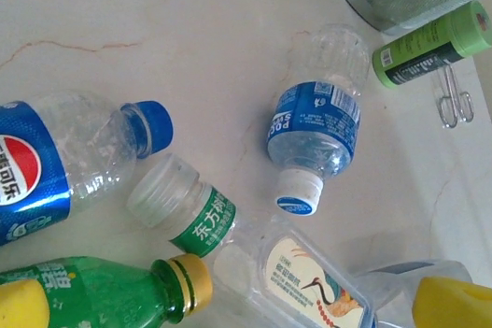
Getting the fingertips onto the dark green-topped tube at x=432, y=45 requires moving 21 cm right, 2 cm up and 32 cm forward.
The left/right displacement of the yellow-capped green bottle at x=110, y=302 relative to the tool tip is 5 cm left.
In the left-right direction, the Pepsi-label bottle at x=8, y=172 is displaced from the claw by 8 cm left.
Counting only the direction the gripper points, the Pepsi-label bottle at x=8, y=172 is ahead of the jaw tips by 5 cm.
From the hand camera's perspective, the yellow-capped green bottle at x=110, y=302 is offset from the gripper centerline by 4 cm down.
